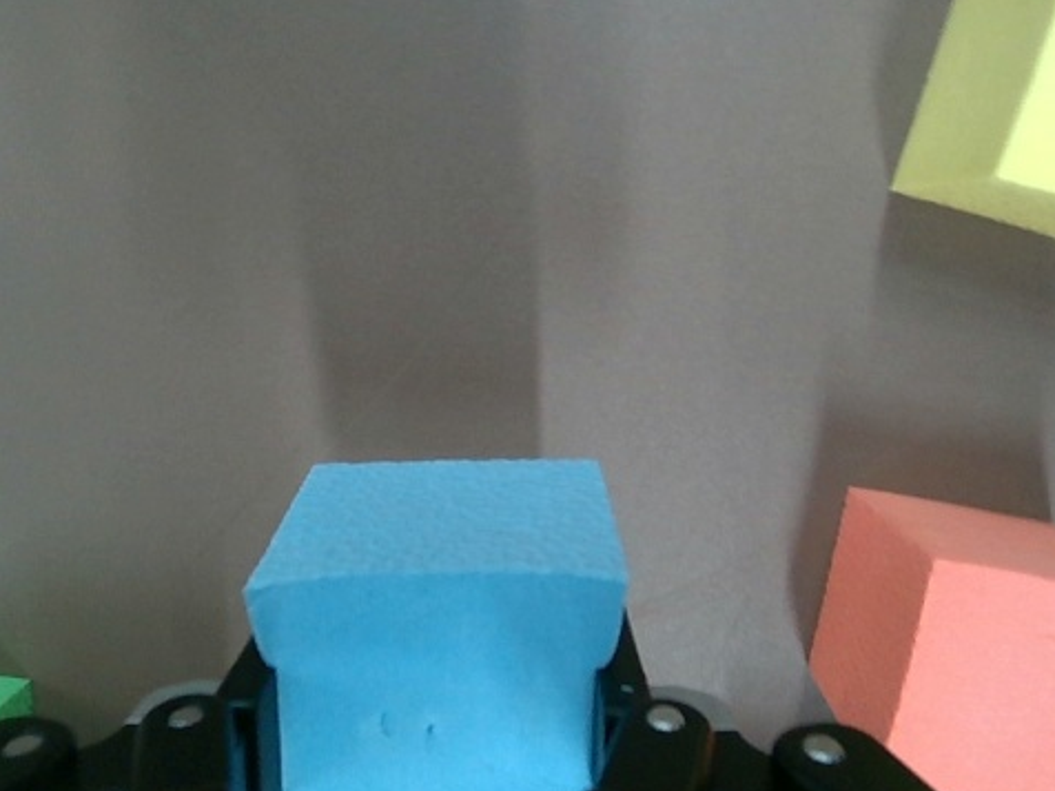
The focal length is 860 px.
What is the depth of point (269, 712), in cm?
12.8
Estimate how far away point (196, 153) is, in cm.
25.6
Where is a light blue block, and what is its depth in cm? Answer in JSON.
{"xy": [437, 601], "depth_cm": 12.7}
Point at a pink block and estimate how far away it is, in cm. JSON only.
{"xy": [1009, 656], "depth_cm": 20.0}
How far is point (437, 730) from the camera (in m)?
0.131
